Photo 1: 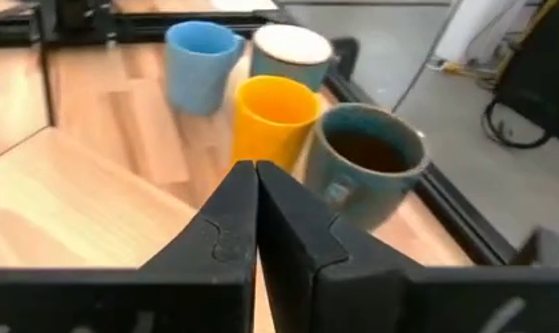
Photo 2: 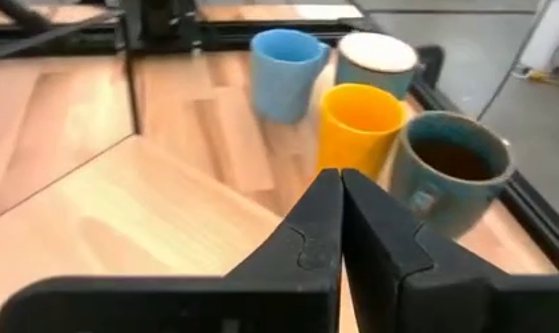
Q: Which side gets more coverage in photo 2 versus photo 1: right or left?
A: left
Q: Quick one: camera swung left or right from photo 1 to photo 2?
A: left
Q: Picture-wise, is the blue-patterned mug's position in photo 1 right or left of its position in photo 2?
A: left
